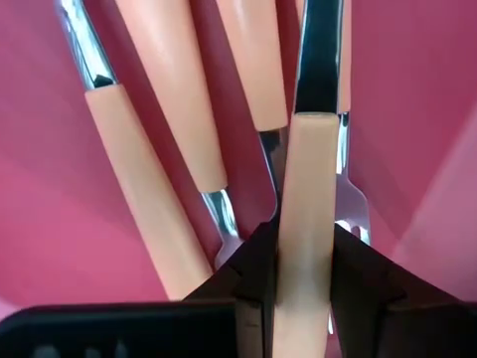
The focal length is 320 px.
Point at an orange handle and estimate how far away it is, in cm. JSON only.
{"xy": [169, 237], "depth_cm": 10.9}
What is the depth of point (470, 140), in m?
0.108
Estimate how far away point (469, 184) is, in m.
0.117
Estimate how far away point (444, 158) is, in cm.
11.2
